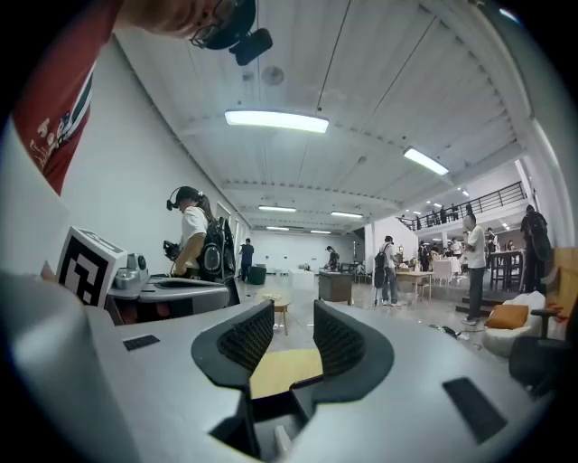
<question>At what distance from the camera does the spot at pixel column 410, row 207 appear? Roughly is fine.</question>
<answer>About 3.5 m</answer>
<question>Determine whether the spot at pixel column 260, row 165 or the spot at pixel column 285, row 245 is closer to the camera.</question>
<answer>The spot at pixel column 260, row 165</answer>
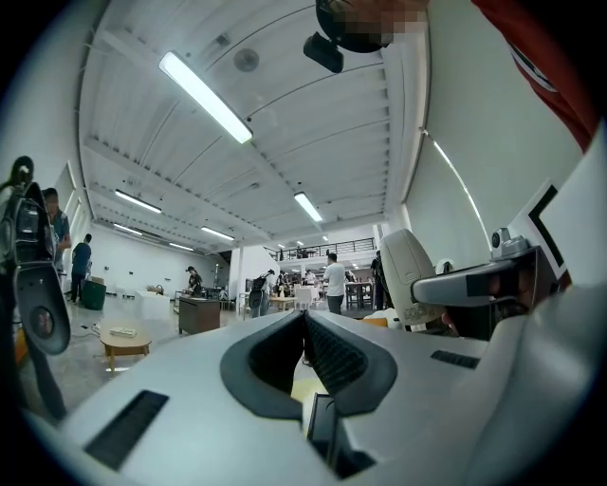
<question>At what distance from the camera does the spot at pixel column 198, row 206 appear? Roughly is fine.</question>
<answer>About 3.1 m</answer>
<question>Determine whether the spot at pixel column 173, row 218 or the spot at pixel column 423, row 171 is closer to the camera.</question>
<answer>The spot at pixel column 423, row 171</answer>
